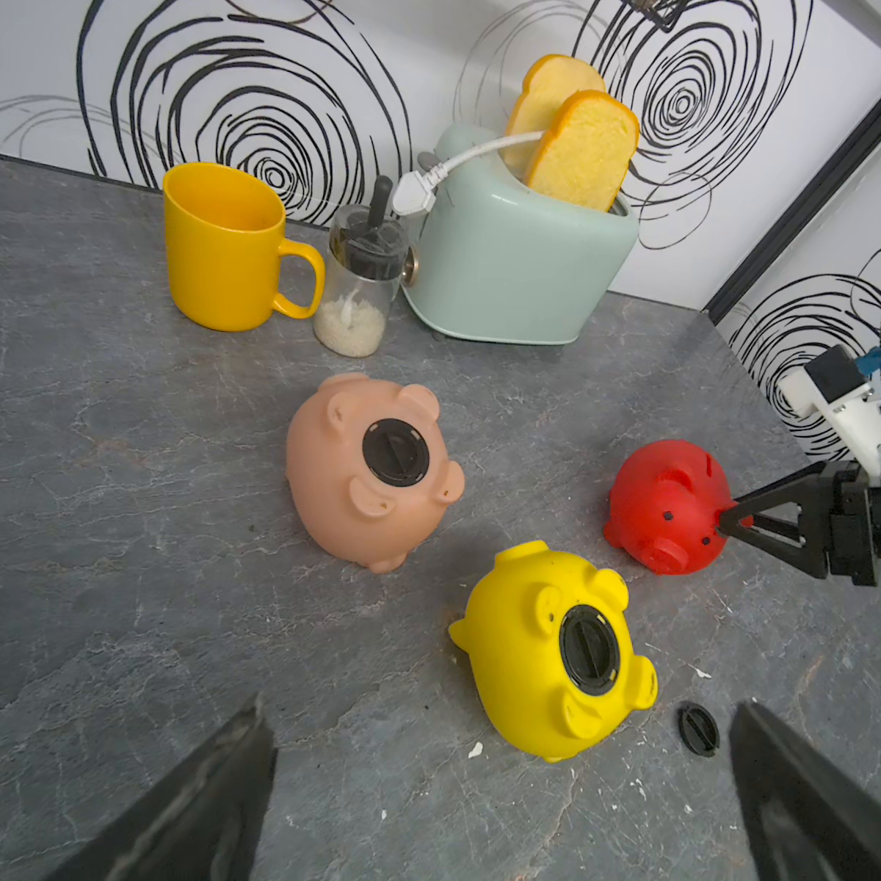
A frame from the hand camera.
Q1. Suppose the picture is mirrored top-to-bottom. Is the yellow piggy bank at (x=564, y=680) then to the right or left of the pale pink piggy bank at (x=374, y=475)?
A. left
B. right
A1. B

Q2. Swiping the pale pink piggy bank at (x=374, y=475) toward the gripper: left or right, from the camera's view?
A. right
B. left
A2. A

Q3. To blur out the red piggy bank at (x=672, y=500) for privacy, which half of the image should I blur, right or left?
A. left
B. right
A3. B

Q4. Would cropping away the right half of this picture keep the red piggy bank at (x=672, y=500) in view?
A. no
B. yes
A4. A

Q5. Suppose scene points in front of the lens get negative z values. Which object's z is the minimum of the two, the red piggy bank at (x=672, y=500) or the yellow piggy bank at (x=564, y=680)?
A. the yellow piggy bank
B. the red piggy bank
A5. B

